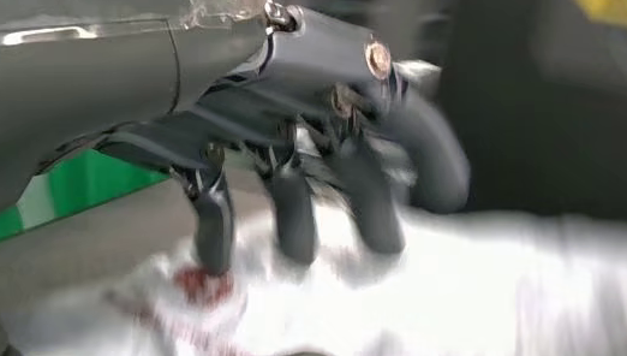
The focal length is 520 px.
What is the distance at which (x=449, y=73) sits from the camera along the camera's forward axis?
240mm

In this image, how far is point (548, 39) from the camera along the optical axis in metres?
0.22

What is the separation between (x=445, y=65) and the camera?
240 millimetres

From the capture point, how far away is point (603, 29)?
0.21 metres

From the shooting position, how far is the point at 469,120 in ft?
0.79
